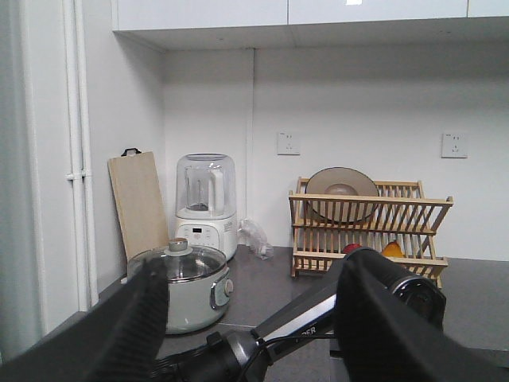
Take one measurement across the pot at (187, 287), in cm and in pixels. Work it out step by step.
Physical size ≈ 22.6 cm
Opposite edges: (162, 247), (215, 321)
Size in pixels = √((215 − 162)² + (321 − 247)²) = 91 px
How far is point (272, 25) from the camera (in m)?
1.105
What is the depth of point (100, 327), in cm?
7.6
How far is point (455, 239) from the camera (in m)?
1.377
